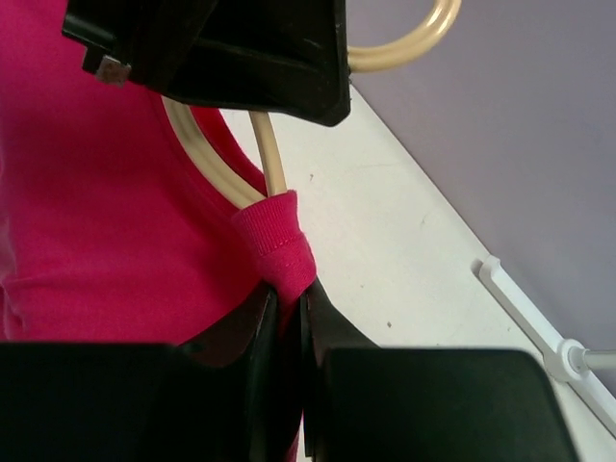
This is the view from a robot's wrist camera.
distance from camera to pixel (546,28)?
I'd say 14.7 inches.
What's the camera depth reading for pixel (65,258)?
6.5 inches, roughly.
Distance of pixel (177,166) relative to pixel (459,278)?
I'd say 17.8 inches.
